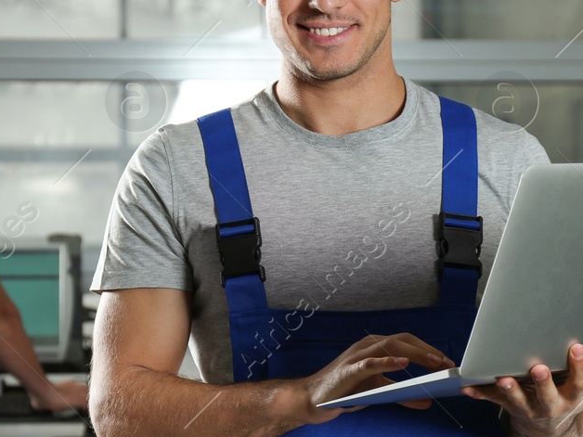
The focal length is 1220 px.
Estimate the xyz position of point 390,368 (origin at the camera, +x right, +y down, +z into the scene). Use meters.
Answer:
(0.09, 0.13, 1.08)

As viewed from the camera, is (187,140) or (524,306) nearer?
(524,306)

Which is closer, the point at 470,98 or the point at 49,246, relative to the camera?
the point at 49,246

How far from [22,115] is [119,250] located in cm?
250

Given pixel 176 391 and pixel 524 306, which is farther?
pixel 176 391

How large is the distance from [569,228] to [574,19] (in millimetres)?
3009

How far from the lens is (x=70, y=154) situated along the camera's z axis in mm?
3750

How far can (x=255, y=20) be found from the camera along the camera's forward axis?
378cm

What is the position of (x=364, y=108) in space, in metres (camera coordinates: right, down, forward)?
(0.08, -0.12, 1.39)

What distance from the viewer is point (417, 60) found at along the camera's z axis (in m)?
3.76

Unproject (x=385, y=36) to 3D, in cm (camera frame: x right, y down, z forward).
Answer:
(11, -21, 139)

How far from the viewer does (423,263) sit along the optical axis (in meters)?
1.34

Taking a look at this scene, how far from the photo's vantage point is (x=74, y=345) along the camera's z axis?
3.12m

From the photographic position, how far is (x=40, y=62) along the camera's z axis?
3691mm

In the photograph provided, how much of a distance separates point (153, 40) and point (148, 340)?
2.46 meters

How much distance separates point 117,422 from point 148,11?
266 centimetres

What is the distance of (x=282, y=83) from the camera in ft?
4.63

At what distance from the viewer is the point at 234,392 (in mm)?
1222

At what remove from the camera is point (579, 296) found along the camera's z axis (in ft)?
3.47

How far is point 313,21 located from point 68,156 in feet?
8.24

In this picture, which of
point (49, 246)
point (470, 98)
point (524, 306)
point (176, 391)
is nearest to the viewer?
point (524, 306)

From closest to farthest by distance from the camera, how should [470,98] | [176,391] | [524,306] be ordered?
1. [524,306]
2. [176,391]
3. [470,98]

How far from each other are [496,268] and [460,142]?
398mm
